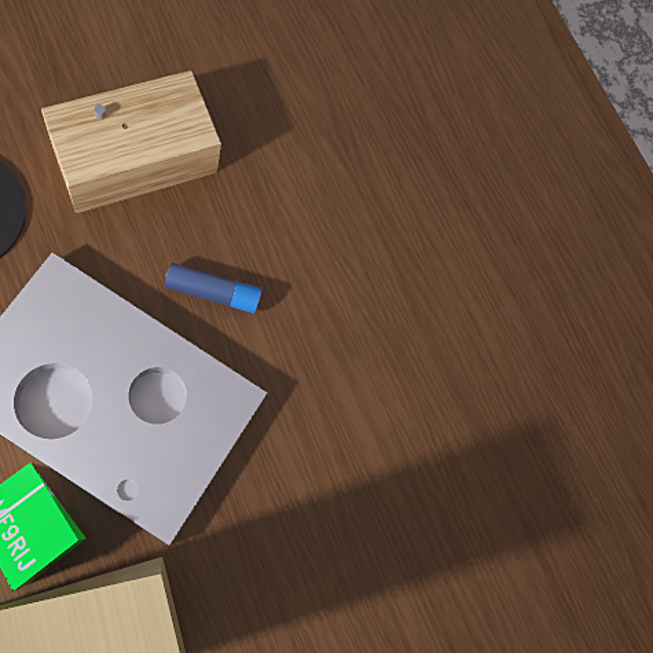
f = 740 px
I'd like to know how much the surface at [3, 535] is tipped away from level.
37°
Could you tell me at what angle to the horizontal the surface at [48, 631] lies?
50°
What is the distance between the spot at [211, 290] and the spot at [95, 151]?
119 millimeters
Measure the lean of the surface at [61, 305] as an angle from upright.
90°
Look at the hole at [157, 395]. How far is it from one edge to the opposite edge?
37 millimeters
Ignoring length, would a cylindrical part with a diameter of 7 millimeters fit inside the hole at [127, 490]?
yes
